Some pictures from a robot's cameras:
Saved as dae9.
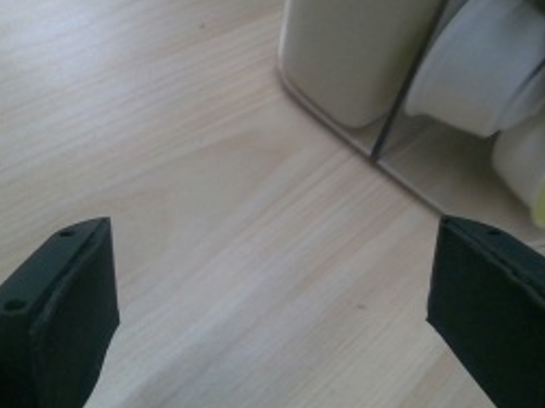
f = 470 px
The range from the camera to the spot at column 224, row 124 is 209 mm.
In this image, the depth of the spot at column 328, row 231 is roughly 183 mm.
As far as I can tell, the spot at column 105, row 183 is 180 mm from the camera.
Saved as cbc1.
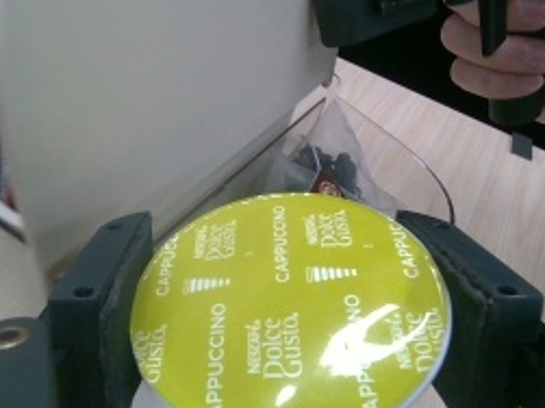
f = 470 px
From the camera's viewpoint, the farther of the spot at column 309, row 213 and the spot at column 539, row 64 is the spot at column 539, row 64.
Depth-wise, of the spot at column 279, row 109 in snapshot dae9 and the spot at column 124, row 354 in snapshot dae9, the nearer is the spot at column 124, row 354 in snapshot dae9.
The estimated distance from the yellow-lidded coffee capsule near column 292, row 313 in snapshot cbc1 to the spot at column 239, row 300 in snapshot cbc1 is 9 mm.
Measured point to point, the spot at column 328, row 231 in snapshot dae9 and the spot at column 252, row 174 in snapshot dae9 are 39 mm apart.
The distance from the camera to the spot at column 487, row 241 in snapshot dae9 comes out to 89 mm.
